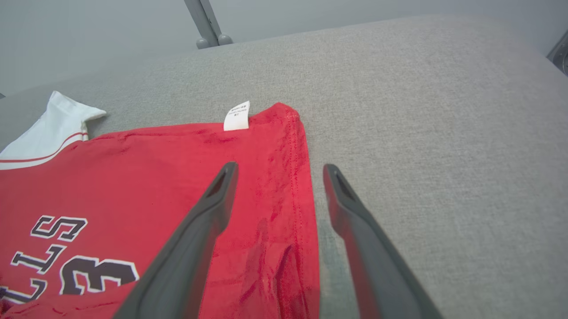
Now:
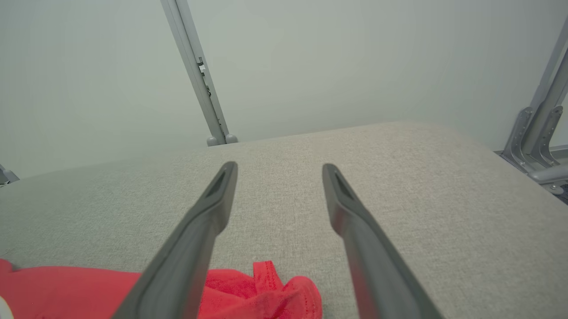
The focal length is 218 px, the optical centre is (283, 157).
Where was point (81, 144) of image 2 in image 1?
[56, 54]
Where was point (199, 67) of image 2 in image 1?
out of view
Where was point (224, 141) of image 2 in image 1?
[217, 42]
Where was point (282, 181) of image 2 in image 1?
[285, 94]
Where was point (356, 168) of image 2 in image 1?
[380, 77]
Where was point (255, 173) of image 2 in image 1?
[252, 83]
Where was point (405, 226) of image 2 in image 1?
[434, 152]
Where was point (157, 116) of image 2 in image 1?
[131, 12]
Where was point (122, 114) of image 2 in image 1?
[90, 12]
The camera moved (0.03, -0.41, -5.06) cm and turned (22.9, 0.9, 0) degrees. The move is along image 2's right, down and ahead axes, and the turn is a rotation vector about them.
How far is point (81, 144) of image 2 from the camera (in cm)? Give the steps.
In image 1: (56, 54)
Lens distortion: too large to triangulate
Depth ≈ 80.5 cm
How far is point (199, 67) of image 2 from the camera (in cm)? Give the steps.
In image 1: out of view, so can't triangulate
Depth ≈ 65.4 cm
